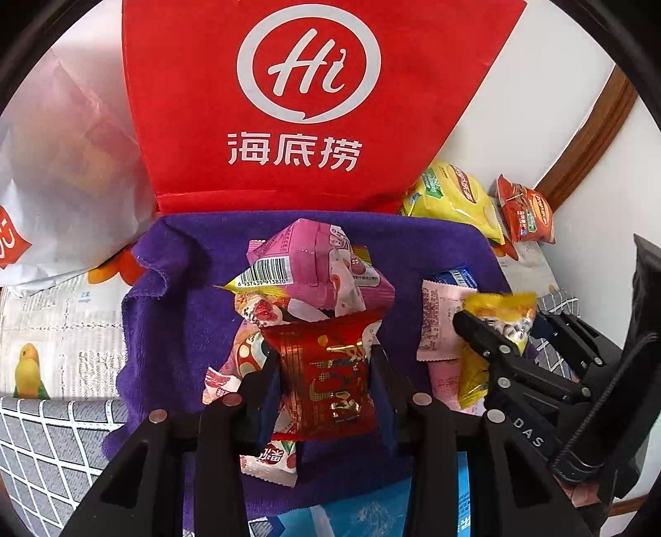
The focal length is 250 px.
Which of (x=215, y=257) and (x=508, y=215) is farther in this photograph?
(x=508, y=215)

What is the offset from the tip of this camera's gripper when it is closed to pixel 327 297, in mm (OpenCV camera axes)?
(1, -30, 1)

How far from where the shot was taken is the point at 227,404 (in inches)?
2.83

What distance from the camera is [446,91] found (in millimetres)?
117

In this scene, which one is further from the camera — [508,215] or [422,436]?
[508,215]

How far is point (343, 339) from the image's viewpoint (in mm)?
106

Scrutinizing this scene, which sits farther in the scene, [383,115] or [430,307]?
[430,307]

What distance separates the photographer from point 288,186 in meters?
0.185

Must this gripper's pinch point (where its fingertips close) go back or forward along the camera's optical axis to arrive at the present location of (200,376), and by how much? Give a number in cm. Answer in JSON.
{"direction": "forward", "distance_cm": 2.1}

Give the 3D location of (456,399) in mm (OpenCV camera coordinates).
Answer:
(100, 86, 163)

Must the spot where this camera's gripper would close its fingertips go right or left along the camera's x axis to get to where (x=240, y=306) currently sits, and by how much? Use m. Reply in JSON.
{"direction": "left", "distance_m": 0.046}

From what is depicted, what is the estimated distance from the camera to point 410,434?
0.064 metres

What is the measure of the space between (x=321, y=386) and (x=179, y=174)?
171mm

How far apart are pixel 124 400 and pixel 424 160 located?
0.275m

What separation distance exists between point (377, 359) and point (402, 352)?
107 millimetres

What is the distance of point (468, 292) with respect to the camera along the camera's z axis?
0.210m

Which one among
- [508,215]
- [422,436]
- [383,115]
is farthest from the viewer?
[508,215]

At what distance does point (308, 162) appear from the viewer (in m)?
0.168

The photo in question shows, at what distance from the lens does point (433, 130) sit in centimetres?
14.8

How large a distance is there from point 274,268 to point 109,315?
0.156 meters

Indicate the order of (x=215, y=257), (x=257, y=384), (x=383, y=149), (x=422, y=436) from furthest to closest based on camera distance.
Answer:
(x=215, y=257), (x=383, y=149), (x=257, y=384), (x=422, y=436)

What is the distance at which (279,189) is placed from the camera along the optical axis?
186mm

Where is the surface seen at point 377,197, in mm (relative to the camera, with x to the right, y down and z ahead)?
(44, -78, 207)

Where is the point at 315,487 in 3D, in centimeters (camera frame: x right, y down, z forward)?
(-0.7, 12.4, 12.2)

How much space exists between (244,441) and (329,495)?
98 millimetres

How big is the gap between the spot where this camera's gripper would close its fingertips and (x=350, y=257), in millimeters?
54

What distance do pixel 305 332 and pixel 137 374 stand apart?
0.362 feet
